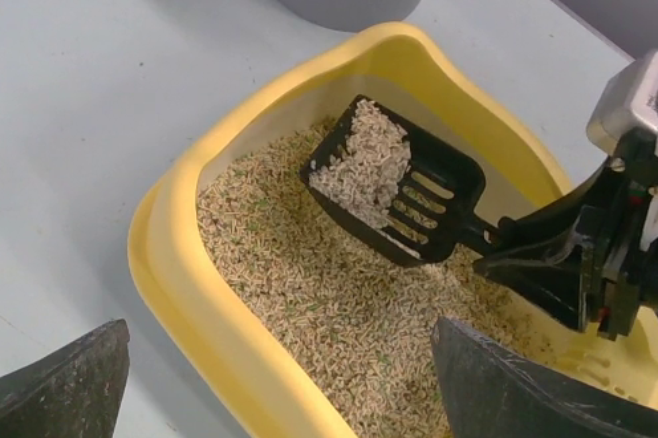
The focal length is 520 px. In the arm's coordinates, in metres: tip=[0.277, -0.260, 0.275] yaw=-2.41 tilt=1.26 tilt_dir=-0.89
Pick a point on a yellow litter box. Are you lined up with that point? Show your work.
Yellow litter box: pixel (390, 64)
Spot straight below the gripper: (240, 401)
Gap right in the image ≈ 0.099 m
Gap up in the image ≈ 0.232 m
Image right, in the arm's axes = (cos(yaw), sin(yaw)) = (cos(-2.41), sin(-2.41)) = (-0.744, -0.668)
Image up, in the arm's axes = (-sin(yaw), cos(yaw)) = (0.668, -0.744)
Move = gap right × image right + gap up × image up = 0.099 × (-0.744, -0.668) + 0.232 × (0.668, -0.744) = (0.081, -0.239) m
New position = tip + move = (0.277, -0.260) + (0.081, -0.239) = (0.358, -0.499) m
Length of the move = √(0.081² + (-0.239)²) = 0.252 m
Lined up (within 0.02 m)? 0.252 ≥ 0.02, so no
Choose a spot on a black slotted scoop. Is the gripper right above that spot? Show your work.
Black slotted scoop: pixel (434, 219)
Spot straight below the gripper: (240, 401)
Gap right in the image ≈ 0.134 m
Gap up in the image ≈ 0.125 m
Image right, in the arm's axes = (cos(yaw), sin(yaw)) = (cos(-2.41), sin(-2.41)) = (-0.744, -0.668)
Image up, in the arm's axes = (-sin(yaw), cos(yaw)) = (0.668, -0.744)
Move = gap right × image right + gap up × image up = 0.134 × (-0.744, -0.668) + 0.125 × (0.668, -0.744) = (-0.016, -0.183) m
New position = tip + move = (0.277, -0.260) + (-0.016, -0.183) = (0.261, -0.443) m
Length of the move = √((-0.016)² + (-0.183)²) = 0.184 m
Lined up (within 0.02 m)? 0.184 ≥ 0.02, so no
